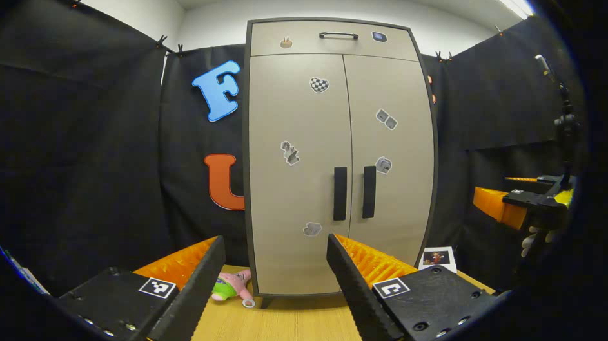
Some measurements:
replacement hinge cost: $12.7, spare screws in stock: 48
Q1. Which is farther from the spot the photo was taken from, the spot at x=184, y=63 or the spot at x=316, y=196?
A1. The spot at x=184, y=63

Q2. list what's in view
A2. cabinet, stickers, wall letters, pink toy, black curtains, grippers

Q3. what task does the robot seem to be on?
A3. possibly opening the cabinet

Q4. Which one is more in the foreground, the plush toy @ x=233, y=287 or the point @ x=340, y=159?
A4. The point @ x=340, y=159

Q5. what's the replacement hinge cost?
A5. The replacement hinge costs $12.7.

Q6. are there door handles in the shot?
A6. Yes, there are dark handles on the doors.

